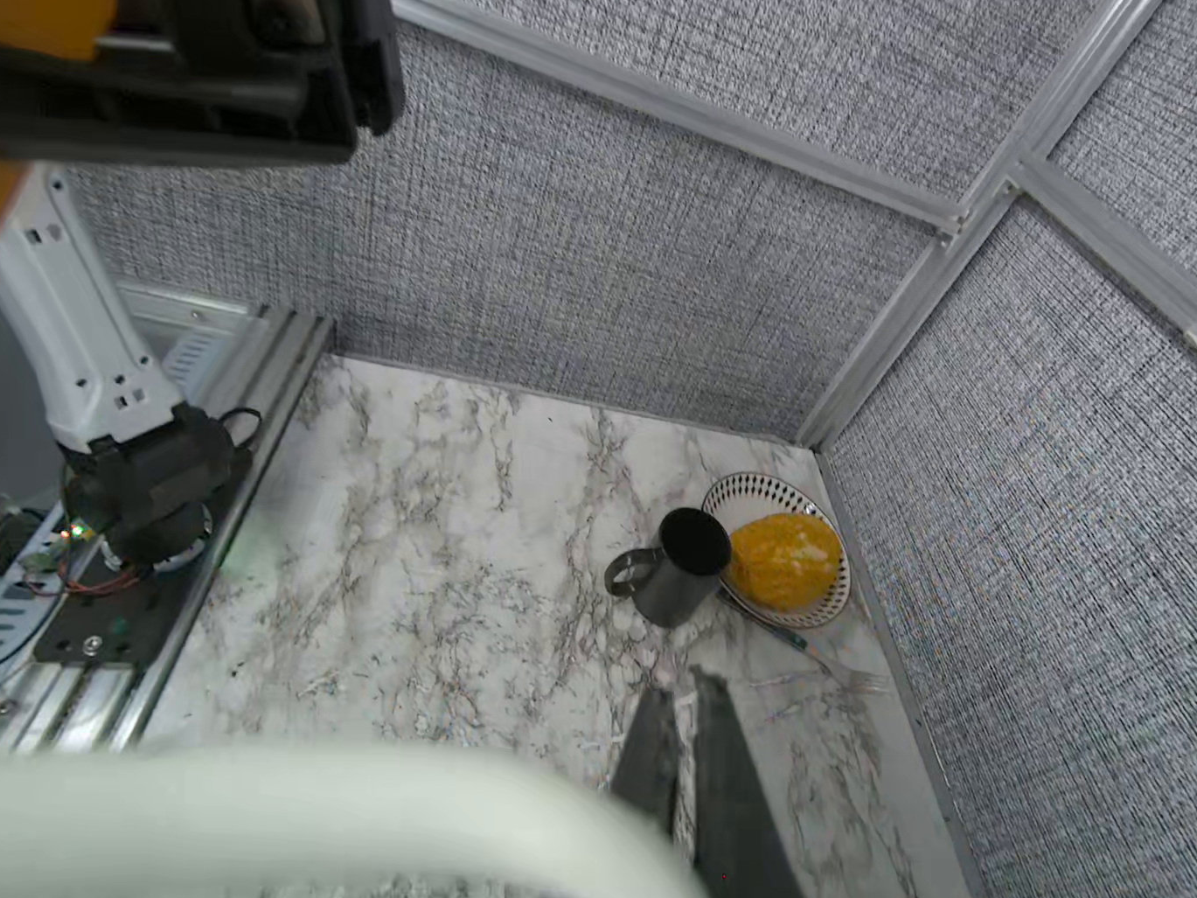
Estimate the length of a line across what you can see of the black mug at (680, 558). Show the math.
True size ~ 12.0 cm
Endpoints: (634, 605), (718, 521)
Size in the image = sqrt((718 - 634)**2 + (605 - 521)**2) = 119 px
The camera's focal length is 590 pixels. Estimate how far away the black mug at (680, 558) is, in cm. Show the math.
Depth = focal length * true size / size in the image = 590 * 12.0 / 119 = 59.5 cm
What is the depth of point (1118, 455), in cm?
57.5
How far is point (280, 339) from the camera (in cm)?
69.2
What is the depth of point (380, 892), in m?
0.411
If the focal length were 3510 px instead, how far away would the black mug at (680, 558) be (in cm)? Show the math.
Depth = focal length * true size / size in the image = 3510 * 12.0 / 119 = 353.9 cm
